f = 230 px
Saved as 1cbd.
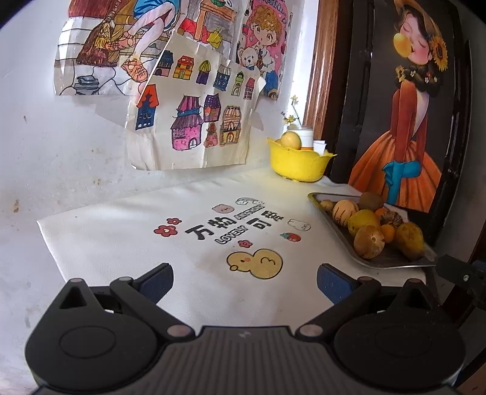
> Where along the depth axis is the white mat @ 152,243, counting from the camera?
approximately 0.253 metres
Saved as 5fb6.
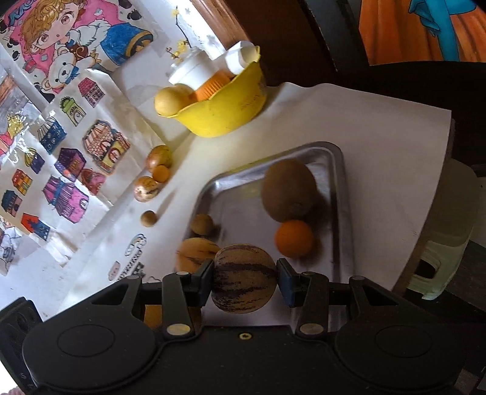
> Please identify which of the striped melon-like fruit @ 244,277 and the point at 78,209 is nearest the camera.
the striped melon-like fruit @ 244,277
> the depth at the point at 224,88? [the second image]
approximately 0.294 metres
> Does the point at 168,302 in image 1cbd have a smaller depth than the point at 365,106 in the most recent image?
yes
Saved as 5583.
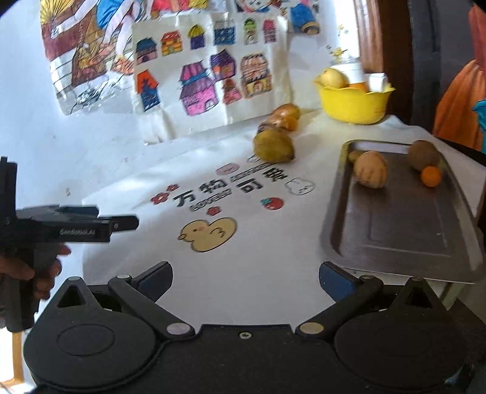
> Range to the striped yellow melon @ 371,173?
approximately 0.266 metres
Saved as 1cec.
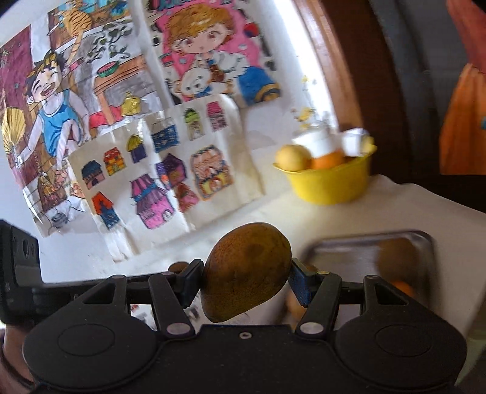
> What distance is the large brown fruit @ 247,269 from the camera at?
approximately 0.110 metres
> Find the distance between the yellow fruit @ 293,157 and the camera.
approximately 0.394 metres
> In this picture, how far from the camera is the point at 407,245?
approximately 0.212 metres
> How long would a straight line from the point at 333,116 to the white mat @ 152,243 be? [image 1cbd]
approximately 0.862 metres
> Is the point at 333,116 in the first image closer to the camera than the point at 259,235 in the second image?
no
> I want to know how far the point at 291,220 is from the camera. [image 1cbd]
approximately 0.385 metres
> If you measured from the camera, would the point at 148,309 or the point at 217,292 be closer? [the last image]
the point at 217,292
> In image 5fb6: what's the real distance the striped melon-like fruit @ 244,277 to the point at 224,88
approximately 0.277 metres
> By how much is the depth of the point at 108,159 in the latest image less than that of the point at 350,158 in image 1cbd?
0.528 metres
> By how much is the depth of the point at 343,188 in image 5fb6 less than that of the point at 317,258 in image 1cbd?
0.096 metres
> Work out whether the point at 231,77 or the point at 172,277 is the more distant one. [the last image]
the point at 231,77
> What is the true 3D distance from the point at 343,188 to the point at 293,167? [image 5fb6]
approximately 0.048 metres
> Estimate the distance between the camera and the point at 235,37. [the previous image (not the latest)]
approximately 0.379 metres
